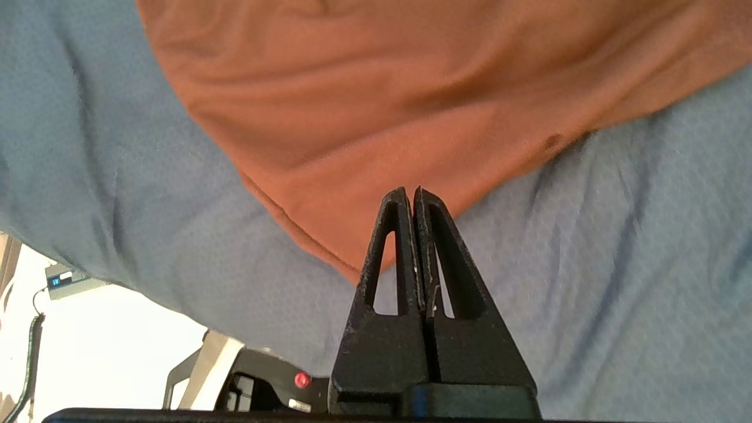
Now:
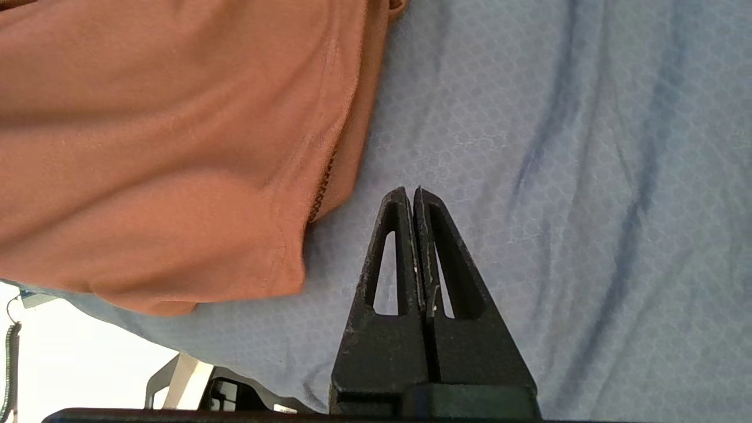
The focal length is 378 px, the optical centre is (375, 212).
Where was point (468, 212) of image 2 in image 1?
[491, 218]
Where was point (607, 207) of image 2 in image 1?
[608, 217]
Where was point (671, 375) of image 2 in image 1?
[659, 361]
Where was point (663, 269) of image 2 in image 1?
[653, 270]
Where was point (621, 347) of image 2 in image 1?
[617, 336]
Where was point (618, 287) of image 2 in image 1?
[616, 284]
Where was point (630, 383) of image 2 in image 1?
[625, 368]
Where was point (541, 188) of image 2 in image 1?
[553, 200]
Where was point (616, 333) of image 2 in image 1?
[613, 323]
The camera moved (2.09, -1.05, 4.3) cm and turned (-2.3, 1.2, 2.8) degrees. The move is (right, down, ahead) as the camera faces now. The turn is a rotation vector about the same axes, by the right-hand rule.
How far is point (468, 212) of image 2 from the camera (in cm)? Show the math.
Same point in image 1: (491, 218)
Lens distortion: small
Corrected for the turn = (491, 218) rotated by (2.3, -1.2, -2.8) degrees = (482, 197)
Shift in y = 197 - 212 = -15 px
Pixels from centre = 197 - 212 = -15 px
Depth = (focal length × move down - pixels from centre × move ahead) / shift = (378 × (-1.05) - (-15) × 4.3) / (-15) = (-396.9 - (-64.5)) / (-15) = -332.4 / (-15) = 22.2 cm
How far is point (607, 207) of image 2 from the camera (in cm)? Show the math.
Same point in image 1: (608, 217)
Lens distortion: small
Corrected for the turn = (608, 217) rotated by (2.3, -1.2, -2.8) degrees = (597, 191)
Shift in y = 191 - 207 = -16 px
Pixels from centre = 191 - 212 = -21 px
Depth = (focal length × move down - pixels from centre × move ahead) / shift = (378 × (-1.05) - (-21) × 4.3) / (-16) = (-396.9 - (-90.3)) / (-16) = -306.6 / (-16) = 19.2 cm
